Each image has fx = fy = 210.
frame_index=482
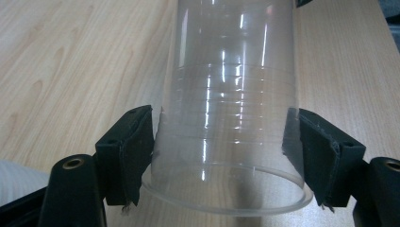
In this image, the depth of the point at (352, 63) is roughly 181 mm.
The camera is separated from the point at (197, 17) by 81 mm.
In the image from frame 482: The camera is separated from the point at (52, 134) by 182 mm.
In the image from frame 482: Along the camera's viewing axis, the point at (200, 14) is 81 mm out.
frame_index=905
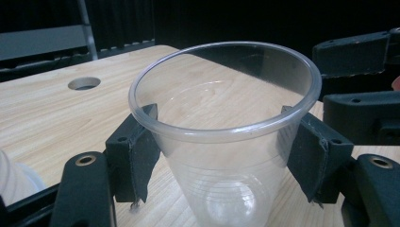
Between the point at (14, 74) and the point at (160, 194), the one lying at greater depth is the point at (14, 74).
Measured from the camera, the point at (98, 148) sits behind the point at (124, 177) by 151 mm.
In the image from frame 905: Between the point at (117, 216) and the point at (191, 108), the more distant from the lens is the point at (117, 216).
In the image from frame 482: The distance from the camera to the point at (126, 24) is 252 mm.
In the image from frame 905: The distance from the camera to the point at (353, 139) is 91 mm.
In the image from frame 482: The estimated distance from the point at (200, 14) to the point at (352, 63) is 169 mm.
